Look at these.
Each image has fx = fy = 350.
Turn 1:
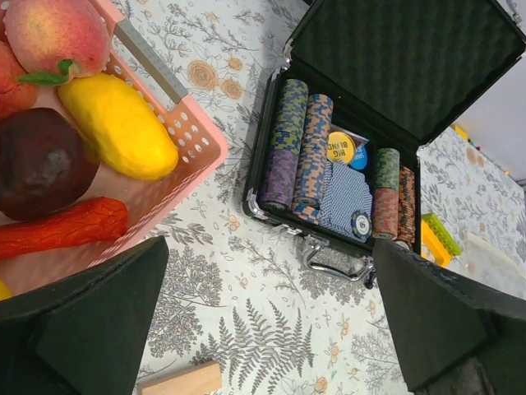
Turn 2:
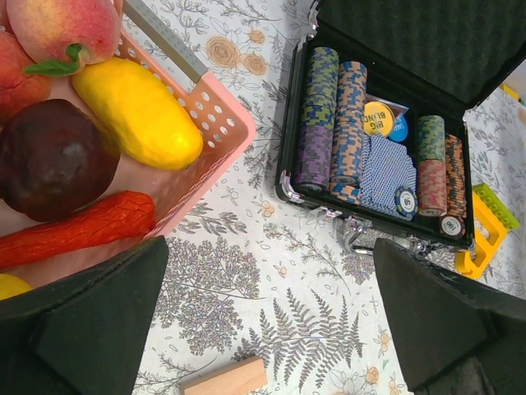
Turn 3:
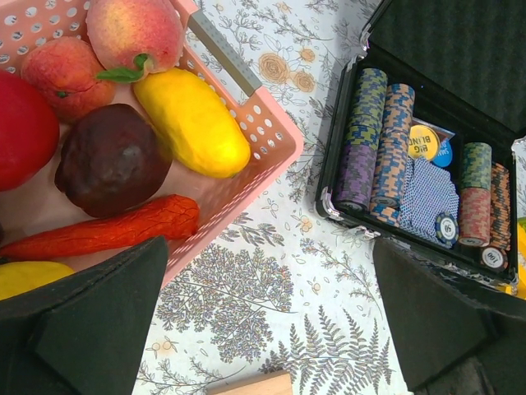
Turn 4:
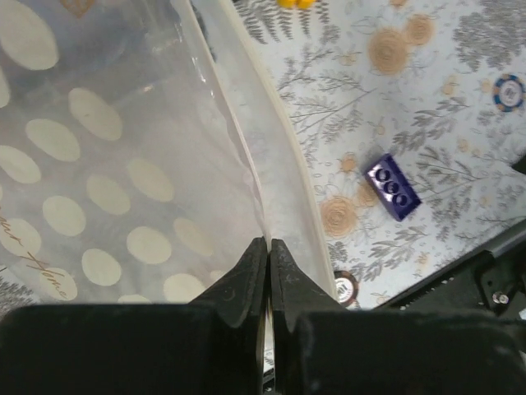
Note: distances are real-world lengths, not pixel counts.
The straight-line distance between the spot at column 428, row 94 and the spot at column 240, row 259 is 329 millimetres.
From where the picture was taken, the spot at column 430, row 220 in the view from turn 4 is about 373 millimetres away.
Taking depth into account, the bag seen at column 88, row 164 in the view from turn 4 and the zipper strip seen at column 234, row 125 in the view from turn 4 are 129 millimetres apart.
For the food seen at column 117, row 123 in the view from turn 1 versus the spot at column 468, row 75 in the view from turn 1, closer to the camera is the food seen at column 117, row 123 in the view from turn 1.
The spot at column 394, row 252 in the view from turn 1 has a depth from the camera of 125 millimetres.
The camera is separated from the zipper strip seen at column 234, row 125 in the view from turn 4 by 306 millimetres.
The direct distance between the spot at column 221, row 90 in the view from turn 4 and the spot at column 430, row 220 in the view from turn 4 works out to 256 millimetres.
